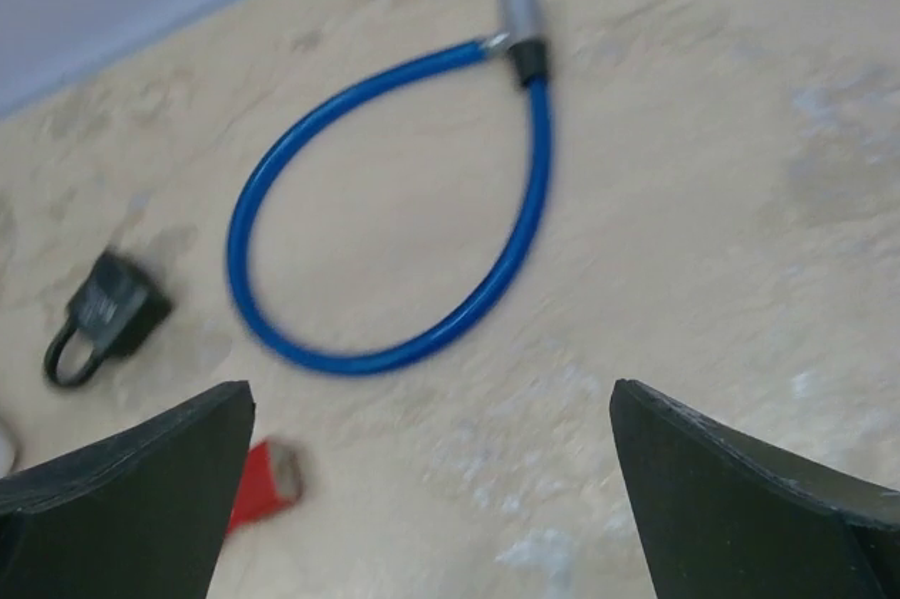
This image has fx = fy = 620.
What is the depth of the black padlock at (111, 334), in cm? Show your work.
True span ~ 5.0 cm
Edge pixels: (67, 306), (135, 350)
Apparent span = sqrt((135 - 67)**2 + (350 - 306)**2) = 81 px
Distance = focal length * true span / apparent span = 620 * 5.0 / 81 = 38.3 cm
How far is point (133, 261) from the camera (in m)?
0.404
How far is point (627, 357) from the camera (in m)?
0.287
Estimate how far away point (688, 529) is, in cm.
10.0
